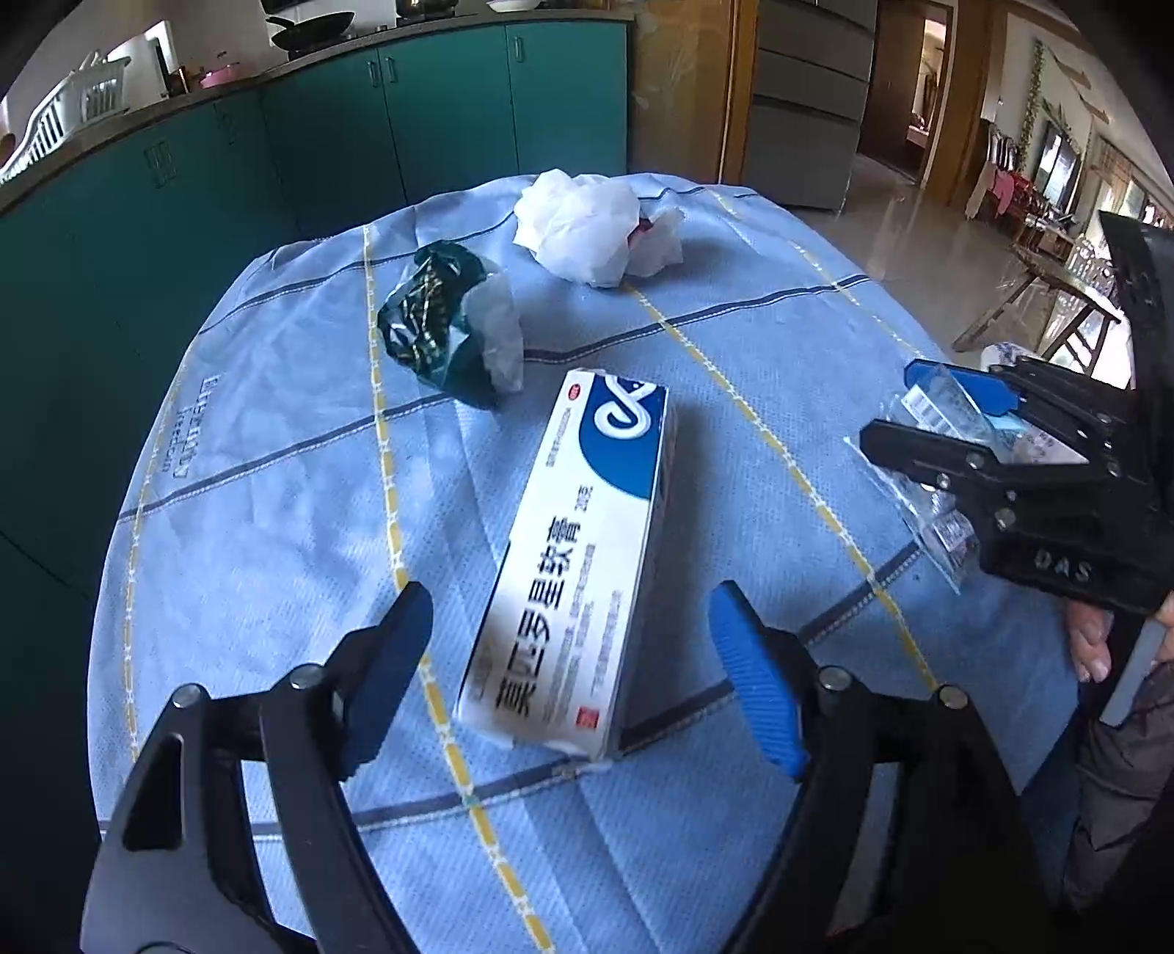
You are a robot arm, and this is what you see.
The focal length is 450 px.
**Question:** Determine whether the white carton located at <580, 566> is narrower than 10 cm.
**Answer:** Yes

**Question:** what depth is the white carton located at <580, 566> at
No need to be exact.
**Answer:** 5 in

